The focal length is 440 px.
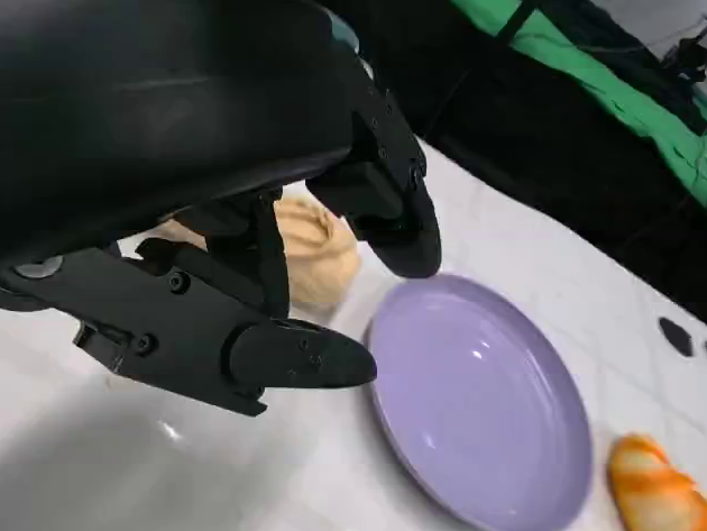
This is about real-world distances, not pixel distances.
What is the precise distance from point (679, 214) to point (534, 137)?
0.282m

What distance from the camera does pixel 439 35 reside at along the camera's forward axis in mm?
740

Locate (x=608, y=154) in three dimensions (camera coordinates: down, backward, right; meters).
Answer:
(-0.190, -0.739, 0.434)

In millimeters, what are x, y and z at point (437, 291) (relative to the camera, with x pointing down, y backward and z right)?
(21, -363, 69)

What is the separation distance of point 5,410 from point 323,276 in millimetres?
170

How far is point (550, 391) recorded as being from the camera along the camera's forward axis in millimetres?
361

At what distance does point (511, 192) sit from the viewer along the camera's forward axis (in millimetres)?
834

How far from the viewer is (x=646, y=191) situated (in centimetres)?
74.7

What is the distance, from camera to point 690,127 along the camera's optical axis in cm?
91.3

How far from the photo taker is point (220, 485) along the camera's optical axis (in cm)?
22.6

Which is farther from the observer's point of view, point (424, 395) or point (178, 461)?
point (424, 395)

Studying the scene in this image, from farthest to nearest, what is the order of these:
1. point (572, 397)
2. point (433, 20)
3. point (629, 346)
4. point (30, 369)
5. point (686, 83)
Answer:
point (686, 83) > point (433, 20) > point (629, 346) > point (572, 397) > point (30, 369)

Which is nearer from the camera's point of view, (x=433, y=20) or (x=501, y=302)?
(x=501, y=302)

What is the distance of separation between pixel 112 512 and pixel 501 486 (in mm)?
232

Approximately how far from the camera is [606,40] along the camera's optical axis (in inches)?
36.21

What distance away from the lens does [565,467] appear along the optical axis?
320 millimetres

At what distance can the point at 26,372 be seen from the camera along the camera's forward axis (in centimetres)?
21.8

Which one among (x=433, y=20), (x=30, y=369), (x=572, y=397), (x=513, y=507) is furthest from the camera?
(x=433, y=20)

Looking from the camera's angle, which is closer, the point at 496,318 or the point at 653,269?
the point at 496,318

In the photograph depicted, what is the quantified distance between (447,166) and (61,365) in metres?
0.443

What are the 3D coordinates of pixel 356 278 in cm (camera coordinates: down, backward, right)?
(1.1, -35.4, 0.2)

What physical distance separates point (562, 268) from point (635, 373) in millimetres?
136

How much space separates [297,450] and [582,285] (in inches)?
16.16
